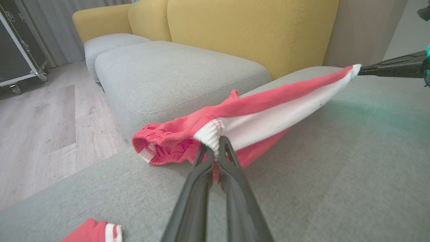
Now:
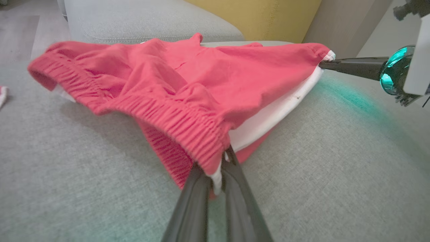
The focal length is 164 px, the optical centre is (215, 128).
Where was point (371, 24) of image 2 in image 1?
[394, 24]
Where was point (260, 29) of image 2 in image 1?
[283, 59]
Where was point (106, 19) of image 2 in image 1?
[148, 92]
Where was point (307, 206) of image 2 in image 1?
out of view
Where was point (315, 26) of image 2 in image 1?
[335, 40]
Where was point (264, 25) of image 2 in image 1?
[285, 55]
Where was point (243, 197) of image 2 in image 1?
on the gripper
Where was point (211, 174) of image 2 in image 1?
moved
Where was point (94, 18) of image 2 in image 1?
[136, 92]
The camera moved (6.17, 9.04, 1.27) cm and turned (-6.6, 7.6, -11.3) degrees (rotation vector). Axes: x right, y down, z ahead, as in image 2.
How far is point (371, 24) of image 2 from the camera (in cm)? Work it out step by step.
In image 1: (394, 24)
Lens distortion: too large to triangulate
Depth ≈ 66.7 cm
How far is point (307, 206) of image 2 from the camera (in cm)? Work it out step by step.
In image 1: out of view, so can't triangulate
Depth ≈ 11.5 cm
